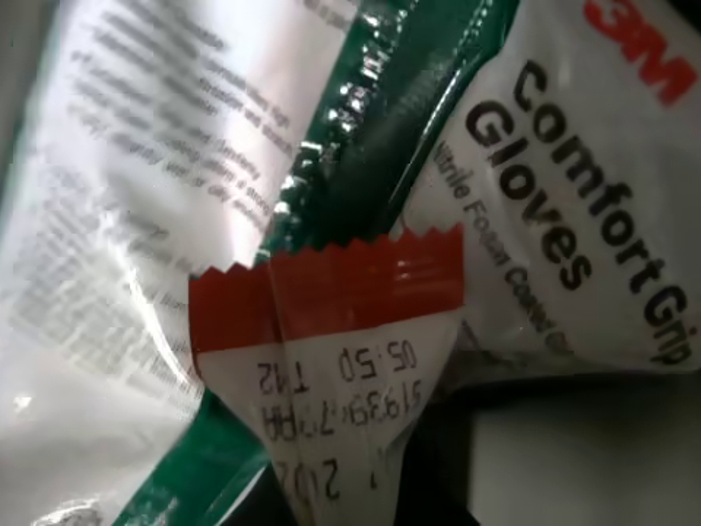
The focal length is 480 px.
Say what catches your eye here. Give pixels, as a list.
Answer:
- glove packet [574, 190]

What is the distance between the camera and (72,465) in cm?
11.6

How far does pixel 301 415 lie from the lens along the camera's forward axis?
7.3cm

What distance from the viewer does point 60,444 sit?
115 mm

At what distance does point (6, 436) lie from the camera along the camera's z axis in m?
0.116

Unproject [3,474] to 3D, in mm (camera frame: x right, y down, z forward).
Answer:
(-88, 53, 118)

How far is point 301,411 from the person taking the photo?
7.3 cm

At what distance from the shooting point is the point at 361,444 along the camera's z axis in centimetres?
7.2

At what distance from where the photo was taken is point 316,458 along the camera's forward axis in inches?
2.79

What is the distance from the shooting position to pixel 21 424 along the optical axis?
11.5cm

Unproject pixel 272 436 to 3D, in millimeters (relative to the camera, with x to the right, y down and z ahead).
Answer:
(-12, 27, 73)
